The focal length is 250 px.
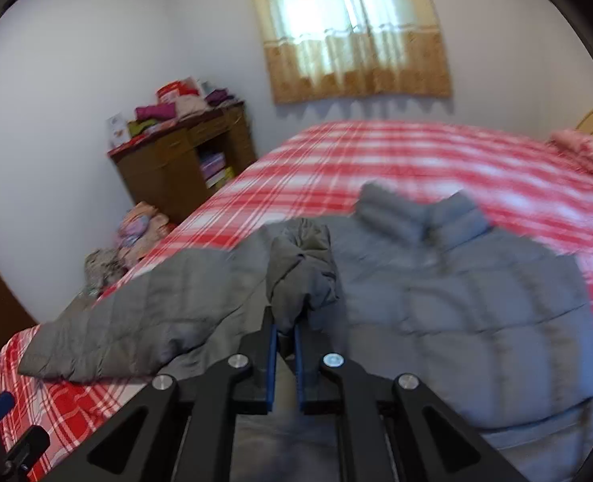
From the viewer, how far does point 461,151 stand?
0.587m

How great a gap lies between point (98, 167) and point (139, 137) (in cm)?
43.6

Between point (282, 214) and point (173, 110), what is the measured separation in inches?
63.72

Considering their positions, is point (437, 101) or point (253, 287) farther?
point (437, 101)

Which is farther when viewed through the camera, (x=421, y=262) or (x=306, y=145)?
(x=306, y=145)

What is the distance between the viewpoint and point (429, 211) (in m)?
0.299

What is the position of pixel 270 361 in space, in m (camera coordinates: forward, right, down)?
(0.077, -0.009, 0.042)

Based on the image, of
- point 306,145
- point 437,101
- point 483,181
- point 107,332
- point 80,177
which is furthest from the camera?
point 437,101

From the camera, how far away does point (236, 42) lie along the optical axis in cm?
162.3

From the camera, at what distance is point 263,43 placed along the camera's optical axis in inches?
60.76

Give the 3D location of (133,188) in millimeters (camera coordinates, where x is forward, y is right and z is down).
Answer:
(1493, -1201, -407)

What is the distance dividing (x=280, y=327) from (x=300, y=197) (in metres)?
0.384

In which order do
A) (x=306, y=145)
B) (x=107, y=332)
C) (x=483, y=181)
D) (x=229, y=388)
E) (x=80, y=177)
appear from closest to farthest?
(x=229, y=388) < (x=107, y=332) < (x=483, y=181) < (x=306, y=145) < (x=80, y=177)

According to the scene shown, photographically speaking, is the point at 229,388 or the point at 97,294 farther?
the point at 97,294

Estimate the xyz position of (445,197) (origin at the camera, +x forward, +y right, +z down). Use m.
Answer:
(0.388, 0.278, -0.083)

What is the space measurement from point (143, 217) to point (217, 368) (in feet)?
5.394

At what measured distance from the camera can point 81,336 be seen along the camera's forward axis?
23.0 cm

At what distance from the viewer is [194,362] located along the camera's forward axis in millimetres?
180

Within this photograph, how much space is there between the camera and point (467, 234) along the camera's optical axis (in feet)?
0.863

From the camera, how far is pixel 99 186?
4.289 ft

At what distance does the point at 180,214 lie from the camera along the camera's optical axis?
149.2 cm

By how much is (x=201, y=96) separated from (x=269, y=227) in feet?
6.895

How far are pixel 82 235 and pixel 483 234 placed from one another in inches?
77.66
